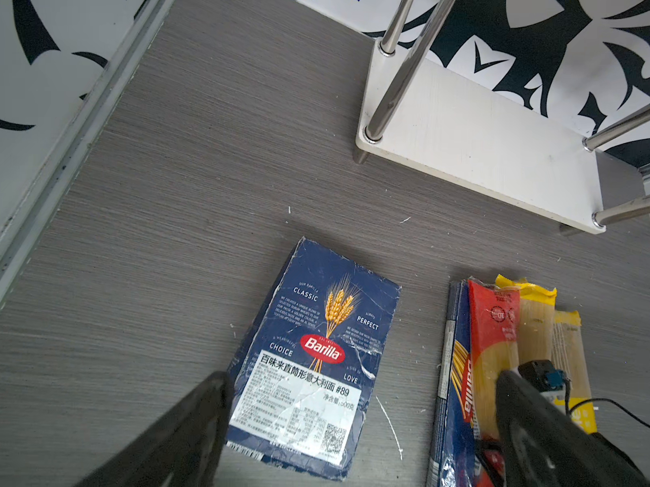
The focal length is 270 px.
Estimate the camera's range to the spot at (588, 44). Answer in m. The depth is 0.46 m.
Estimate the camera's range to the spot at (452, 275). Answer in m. The depth is 0.43 m.
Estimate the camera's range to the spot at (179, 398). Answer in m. The depth is 0.32 m.
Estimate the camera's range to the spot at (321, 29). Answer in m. The depth is 0.50 m.
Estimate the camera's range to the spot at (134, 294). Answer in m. The depth is 0.34 m.
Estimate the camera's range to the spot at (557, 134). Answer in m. The depth is 0.48 m.
